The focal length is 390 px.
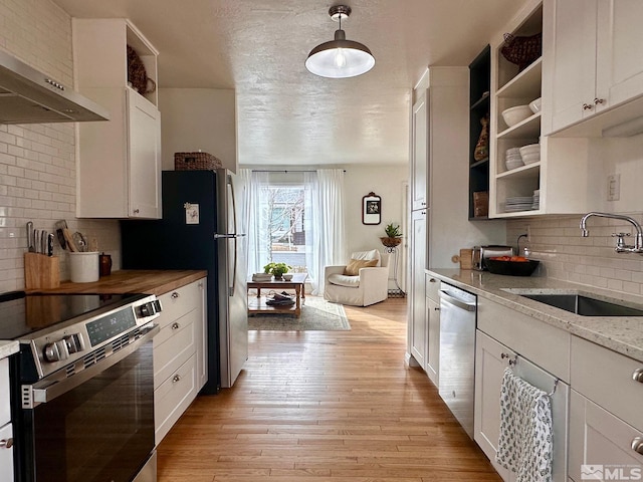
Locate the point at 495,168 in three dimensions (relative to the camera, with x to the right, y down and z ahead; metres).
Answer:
(1.13, -0.47, 2.55)

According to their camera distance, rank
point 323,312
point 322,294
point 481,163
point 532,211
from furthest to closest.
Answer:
1. point 322,294
2. point 323,312
3. point 481,163
4. point 532,211

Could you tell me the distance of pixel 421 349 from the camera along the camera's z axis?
3.11 metres

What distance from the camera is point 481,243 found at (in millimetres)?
3031

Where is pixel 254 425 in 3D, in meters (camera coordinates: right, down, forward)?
(-0.41, 1.13, 2.41)

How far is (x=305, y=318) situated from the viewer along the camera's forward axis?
520 cm

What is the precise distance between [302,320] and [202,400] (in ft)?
7.88

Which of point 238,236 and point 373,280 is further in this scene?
point 373,280

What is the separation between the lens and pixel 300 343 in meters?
4.08

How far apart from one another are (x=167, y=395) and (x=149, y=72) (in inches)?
82.1

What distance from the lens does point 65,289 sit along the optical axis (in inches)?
75.8

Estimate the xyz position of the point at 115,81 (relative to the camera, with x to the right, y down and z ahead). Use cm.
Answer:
(-122, -94, 232)

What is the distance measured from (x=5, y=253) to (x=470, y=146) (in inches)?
117

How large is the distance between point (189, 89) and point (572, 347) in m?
3.27

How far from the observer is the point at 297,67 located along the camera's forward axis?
116 inches

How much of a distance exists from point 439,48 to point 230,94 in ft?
5.64

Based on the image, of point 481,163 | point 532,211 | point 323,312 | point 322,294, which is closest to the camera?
point 532,211

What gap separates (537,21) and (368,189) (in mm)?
5095

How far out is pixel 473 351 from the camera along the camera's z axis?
2.04 metres

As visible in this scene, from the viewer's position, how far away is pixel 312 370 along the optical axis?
3.34 m

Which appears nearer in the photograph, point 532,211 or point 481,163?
point 532,211

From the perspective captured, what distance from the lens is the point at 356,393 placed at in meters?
2.87

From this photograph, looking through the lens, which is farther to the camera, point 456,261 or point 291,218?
point 291,218
